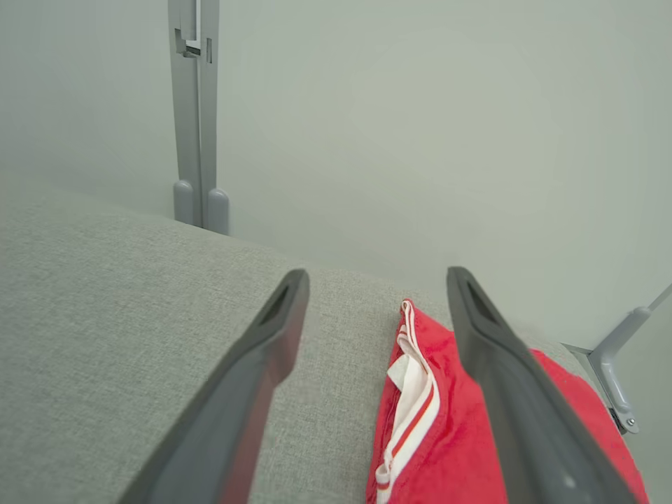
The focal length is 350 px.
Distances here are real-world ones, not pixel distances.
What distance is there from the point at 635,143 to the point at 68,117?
998mm

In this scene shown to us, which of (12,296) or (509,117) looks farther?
(509,117)

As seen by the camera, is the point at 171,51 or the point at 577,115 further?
the point at 171,51

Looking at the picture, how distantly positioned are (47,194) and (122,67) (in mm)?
334

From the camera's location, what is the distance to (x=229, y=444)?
0.204 ft

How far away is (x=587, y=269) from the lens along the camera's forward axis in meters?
0.665

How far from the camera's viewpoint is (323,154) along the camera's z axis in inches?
24.53

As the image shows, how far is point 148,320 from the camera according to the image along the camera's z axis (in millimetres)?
268

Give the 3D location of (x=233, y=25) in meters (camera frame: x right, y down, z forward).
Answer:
(-0.156, -0.346, 0.534)

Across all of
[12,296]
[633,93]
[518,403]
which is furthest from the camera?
[633,93]

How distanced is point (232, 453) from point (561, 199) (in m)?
0.695

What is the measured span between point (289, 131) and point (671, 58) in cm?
60.0

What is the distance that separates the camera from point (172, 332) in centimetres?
26.4

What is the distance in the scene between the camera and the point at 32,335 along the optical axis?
0.239 metres

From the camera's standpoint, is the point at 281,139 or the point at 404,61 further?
the point at 281,139

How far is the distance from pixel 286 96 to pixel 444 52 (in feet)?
0.846

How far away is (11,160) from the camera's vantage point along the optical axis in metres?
0.732

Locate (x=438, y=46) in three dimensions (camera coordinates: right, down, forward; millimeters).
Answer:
(152, -305, 499)

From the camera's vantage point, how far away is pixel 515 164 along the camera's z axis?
0.575 m

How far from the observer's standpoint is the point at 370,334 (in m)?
0.308

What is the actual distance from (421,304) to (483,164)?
347 mm

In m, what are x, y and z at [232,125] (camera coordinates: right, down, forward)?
(-0.180, -0.222, 0.623)

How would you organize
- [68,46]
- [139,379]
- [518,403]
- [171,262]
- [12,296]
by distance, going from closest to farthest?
[518,403]
[139,379]
[12,296]
[171,262]
[68,46]
